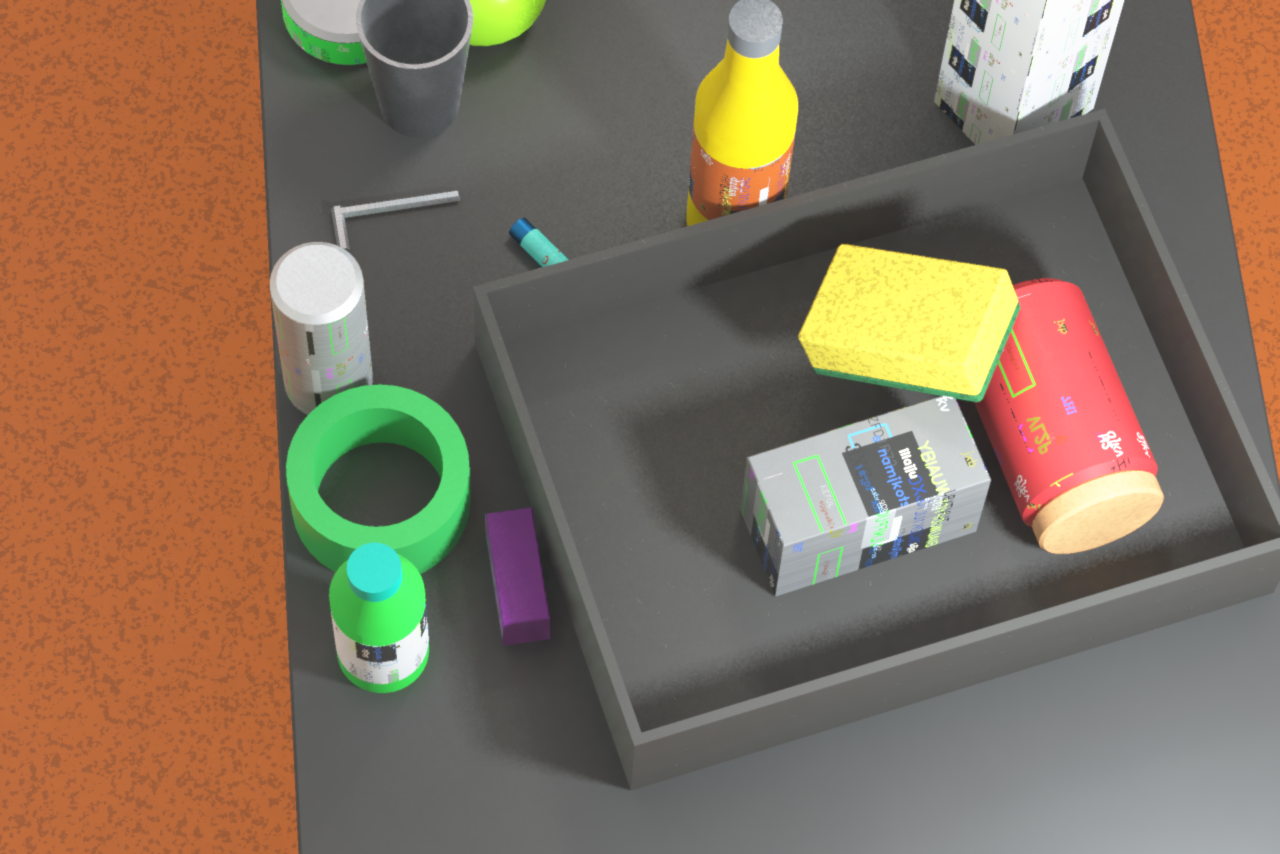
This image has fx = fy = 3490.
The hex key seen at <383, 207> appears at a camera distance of 7ft.
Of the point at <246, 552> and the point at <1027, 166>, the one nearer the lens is the point at <1027, 166>.
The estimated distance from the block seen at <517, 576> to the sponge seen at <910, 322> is 1ft.
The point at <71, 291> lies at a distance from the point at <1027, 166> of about 4ft.
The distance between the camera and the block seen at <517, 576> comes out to 7ft.
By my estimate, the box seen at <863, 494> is 7ft from the camera.
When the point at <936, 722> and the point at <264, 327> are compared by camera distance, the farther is the point at <264, 327>.
